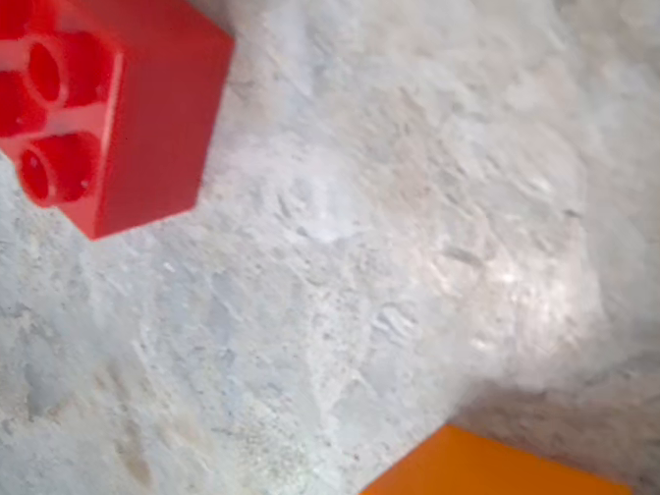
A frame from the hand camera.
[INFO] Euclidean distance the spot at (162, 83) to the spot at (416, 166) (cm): 3.9
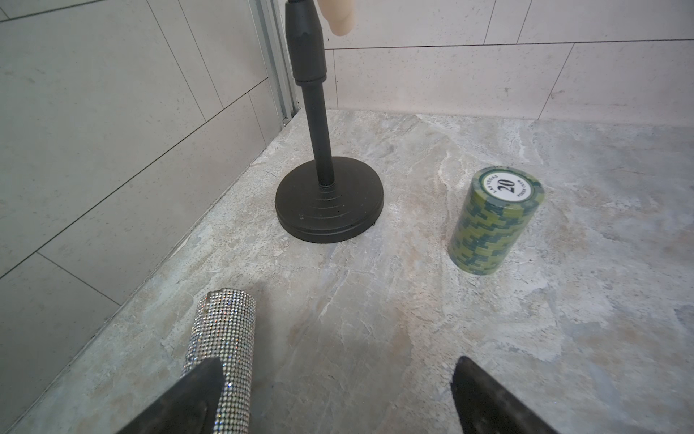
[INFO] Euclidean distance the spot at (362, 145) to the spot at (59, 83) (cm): 27.8
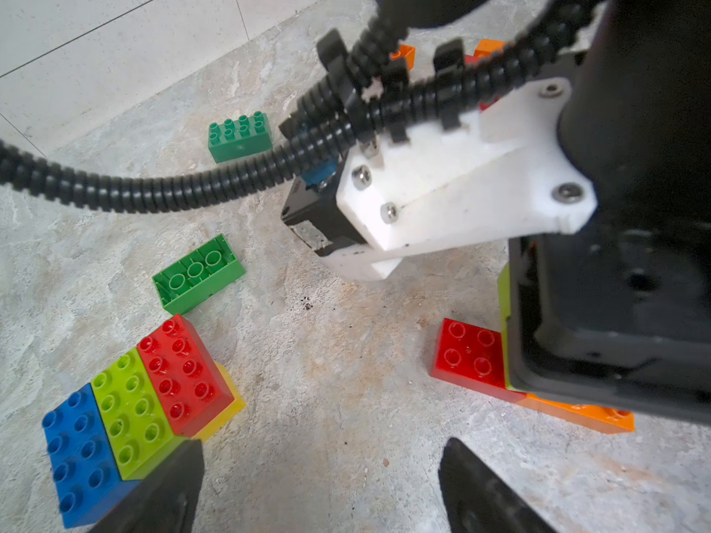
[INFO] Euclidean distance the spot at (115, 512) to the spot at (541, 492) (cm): 18.5
